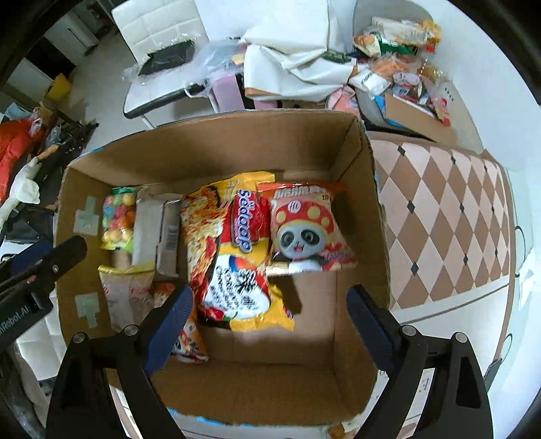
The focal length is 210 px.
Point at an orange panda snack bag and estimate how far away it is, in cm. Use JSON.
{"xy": [308, 241], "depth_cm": 16.6}
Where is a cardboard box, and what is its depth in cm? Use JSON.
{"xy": [314, 374], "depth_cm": 19.1}
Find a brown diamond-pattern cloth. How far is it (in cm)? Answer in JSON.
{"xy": [444, 200], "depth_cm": 23.0}
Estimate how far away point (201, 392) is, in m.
0.152
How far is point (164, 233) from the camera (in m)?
0.220
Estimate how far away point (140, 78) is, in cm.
63.9
